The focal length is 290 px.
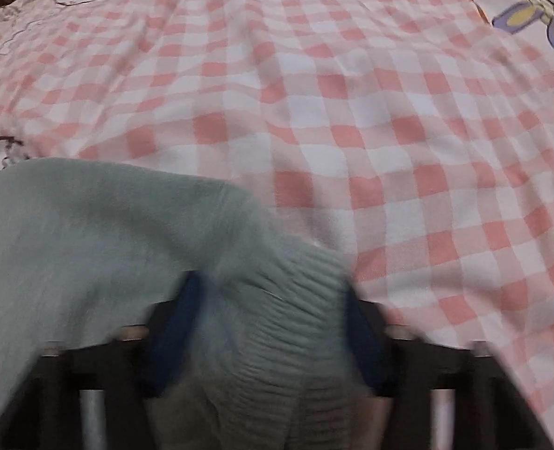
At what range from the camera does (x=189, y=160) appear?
0.407 ft

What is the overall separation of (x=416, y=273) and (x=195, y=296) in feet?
0.296

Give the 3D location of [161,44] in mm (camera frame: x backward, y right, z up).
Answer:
(-182, -92, 142)

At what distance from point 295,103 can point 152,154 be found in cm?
7.6

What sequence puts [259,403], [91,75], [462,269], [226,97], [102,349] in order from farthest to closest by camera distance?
[91,75]
[226,97]
[462,269]
[259,403]
[102,349]

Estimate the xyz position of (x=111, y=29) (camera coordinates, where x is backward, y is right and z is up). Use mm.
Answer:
(-194, -160, 186)

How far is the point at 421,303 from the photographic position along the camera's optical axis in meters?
0.107

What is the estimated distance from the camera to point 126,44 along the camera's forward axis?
0.181 meters

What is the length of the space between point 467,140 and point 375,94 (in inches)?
2.39

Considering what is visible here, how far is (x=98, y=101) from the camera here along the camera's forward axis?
0.502 feet

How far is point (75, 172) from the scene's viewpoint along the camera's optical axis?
11.2 centimetres

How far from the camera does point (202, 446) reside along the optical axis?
0.281 ft

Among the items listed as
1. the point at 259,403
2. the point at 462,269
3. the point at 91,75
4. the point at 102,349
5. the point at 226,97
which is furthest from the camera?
the point at 91,75

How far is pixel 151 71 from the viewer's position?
167 millimetres

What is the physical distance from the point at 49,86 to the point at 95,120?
0.094 m

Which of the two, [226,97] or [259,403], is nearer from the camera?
[259,403]

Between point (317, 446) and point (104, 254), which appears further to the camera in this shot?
point (104, 254)

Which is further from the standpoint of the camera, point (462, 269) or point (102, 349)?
point (462, 269)

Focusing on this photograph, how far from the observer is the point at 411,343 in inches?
2.81

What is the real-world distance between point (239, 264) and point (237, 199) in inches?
0.99

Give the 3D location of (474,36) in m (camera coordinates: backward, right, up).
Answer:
(-0.174, 0.185, 0.168)

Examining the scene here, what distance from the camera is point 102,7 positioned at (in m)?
0.229

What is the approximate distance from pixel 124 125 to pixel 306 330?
135 millimetres
